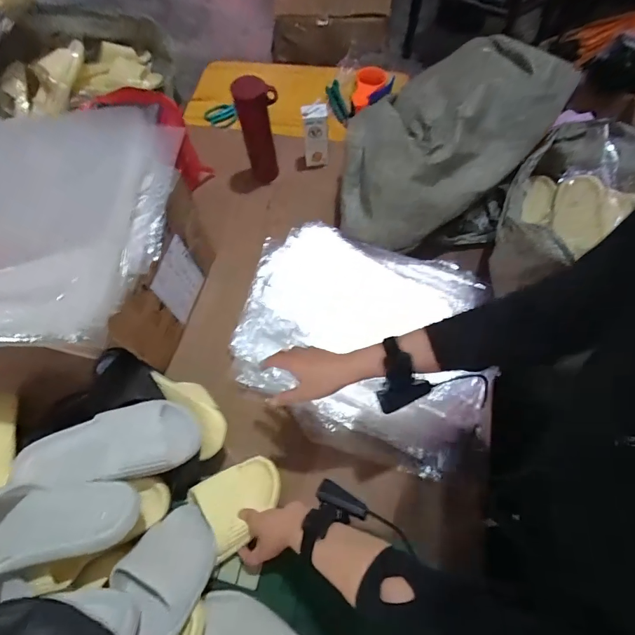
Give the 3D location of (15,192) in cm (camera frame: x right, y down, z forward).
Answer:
(-41.4, -17.2, 53.4)

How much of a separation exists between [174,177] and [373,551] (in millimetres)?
580

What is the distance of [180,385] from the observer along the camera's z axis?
2.164 ft

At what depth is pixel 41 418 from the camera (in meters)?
0.65

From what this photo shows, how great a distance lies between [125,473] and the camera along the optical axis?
52.2cm

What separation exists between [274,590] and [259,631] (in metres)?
0.05

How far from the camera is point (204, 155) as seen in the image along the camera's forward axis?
1.01 metres

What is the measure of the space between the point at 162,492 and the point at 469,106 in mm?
797

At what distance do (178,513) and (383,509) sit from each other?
31.3cm

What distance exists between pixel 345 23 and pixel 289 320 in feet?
4.03

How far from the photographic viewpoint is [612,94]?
136.6 centimetres

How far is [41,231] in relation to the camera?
569mm

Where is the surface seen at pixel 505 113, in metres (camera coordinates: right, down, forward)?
(0.330, -0.357, 0.681)

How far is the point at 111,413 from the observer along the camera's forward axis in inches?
22.77

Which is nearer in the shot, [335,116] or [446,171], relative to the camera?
[446,171]

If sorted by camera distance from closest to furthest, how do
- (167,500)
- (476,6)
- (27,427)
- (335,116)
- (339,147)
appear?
(167,500), (27,427), (339,147), (335,116), (476,6)

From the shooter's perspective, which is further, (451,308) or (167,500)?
(451,308)

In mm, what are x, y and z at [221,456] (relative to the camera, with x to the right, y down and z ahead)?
(-157, 228, 637)

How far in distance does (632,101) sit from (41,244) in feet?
6.28

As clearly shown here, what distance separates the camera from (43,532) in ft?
1.49

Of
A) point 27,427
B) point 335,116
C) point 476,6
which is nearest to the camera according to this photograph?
point 27,427

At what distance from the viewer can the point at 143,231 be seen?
55.3 centimetres

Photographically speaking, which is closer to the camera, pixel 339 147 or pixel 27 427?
pixel 27 427
